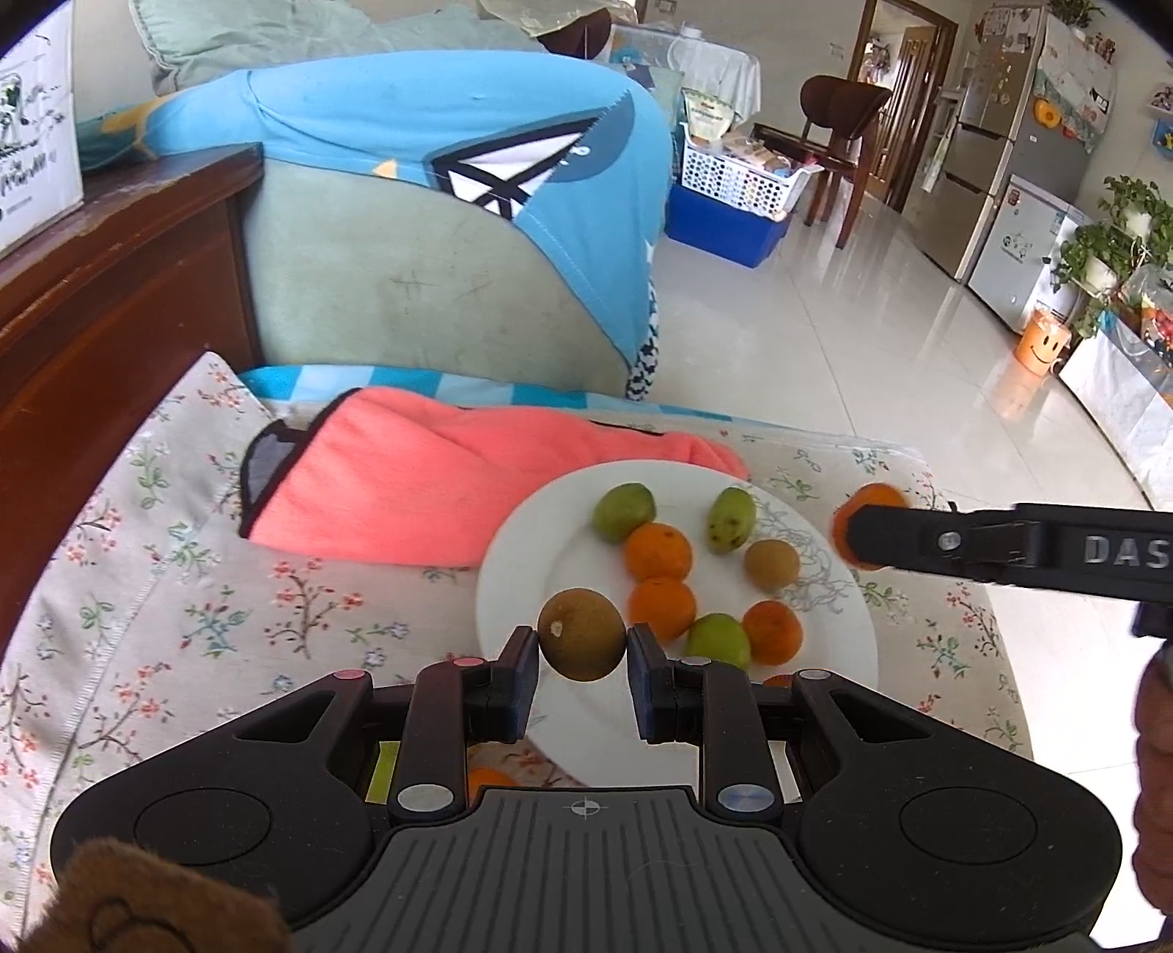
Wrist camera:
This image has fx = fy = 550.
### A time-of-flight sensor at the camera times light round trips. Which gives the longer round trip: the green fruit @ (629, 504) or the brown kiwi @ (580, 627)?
the green fruit

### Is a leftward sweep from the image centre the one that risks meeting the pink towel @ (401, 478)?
yes

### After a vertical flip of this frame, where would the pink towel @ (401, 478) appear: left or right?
left

